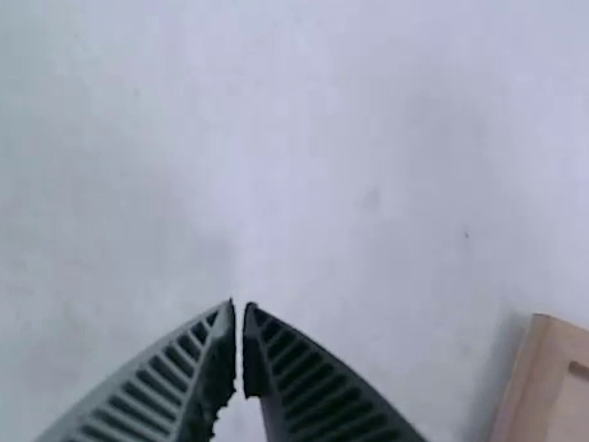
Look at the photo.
Along the camera's viewing axis, the surface at <142, 50> is 14.2 cm out.
The distance between the lens and the surface at <581, 304> is 16.3 cm.
Looking at the surface at <33, 428> and the surface at <509, 258>, what sits nearer the lens is the surface at <33, 428>.
